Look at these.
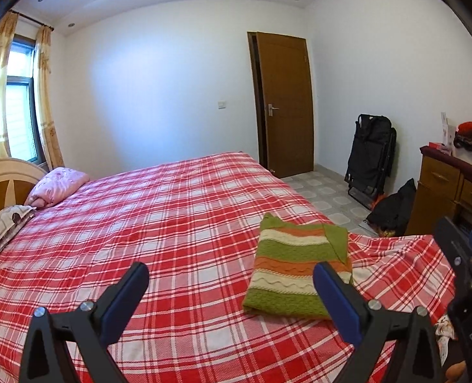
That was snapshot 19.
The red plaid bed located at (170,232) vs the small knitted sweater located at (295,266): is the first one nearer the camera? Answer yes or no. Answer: no
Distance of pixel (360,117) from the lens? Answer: about 173.6 cm
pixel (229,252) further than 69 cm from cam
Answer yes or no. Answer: no
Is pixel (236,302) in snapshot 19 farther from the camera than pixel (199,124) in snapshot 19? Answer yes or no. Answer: no
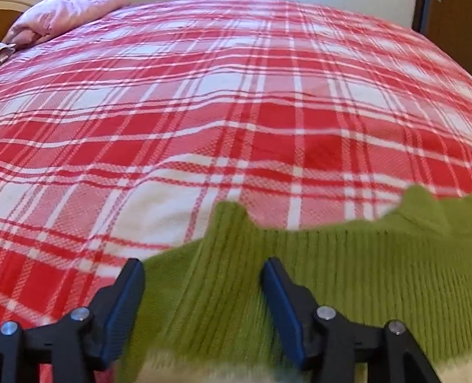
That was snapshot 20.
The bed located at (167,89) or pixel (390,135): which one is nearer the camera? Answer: pixel (390,135)
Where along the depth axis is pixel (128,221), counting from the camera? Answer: about 14.8 cm
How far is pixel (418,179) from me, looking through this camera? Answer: about 17.2 cm
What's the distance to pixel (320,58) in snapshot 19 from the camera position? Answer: about 208.4 cm
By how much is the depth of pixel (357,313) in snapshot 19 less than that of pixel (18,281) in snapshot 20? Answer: 5.8 cm
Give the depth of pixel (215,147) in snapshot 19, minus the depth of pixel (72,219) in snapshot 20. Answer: 222.9 cm
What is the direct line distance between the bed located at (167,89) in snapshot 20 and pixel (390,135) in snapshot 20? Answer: about 23.3 cm
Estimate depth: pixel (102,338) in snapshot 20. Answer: about 6.1 cm
